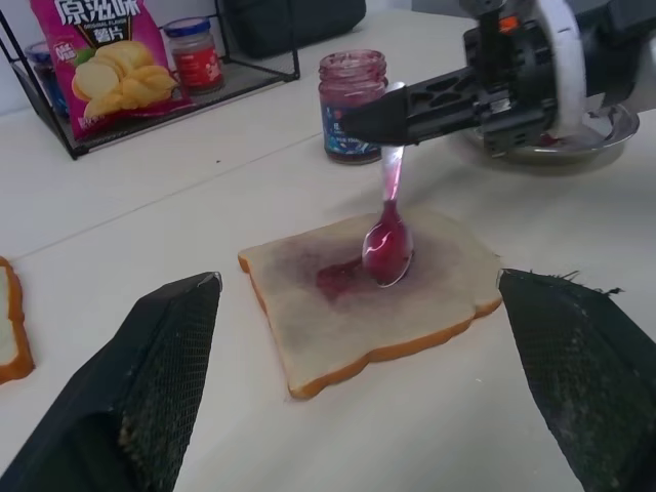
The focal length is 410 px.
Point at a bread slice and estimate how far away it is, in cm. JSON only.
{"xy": [374, 301], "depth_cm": 20.8}
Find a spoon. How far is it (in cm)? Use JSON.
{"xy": [388, 239], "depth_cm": 20.4}
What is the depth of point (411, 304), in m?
0.204
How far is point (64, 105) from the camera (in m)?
0.464
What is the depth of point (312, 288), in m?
0.218
